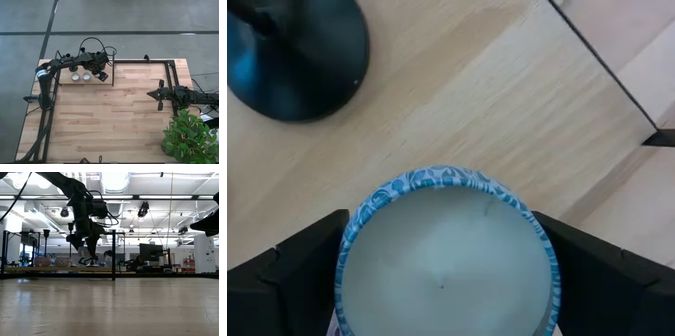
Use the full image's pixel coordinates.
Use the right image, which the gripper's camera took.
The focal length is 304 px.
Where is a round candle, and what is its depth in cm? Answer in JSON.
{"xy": [443, 254], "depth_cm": 7.8}
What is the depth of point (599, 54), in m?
0.164
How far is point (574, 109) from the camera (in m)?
0.161
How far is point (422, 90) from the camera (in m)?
0.160
